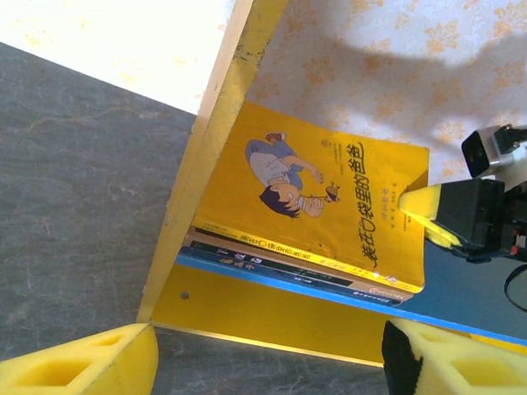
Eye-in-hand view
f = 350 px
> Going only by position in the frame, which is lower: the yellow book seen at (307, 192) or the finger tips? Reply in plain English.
In the frame, the finger tips appear lower than the yellow book seen at (307, 192).
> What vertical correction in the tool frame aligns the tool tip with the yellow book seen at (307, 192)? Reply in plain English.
Go 4.5 centimeters down.
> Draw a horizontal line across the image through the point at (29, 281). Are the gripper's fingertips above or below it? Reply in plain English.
In the image, the gripper's fingertips are below the point at (29, 281).
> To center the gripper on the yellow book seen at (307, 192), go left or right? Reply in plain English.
Pretty sure it's right.
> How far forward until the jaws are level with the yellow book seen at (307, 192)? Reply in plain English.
Looks like 21.2 centimeters.
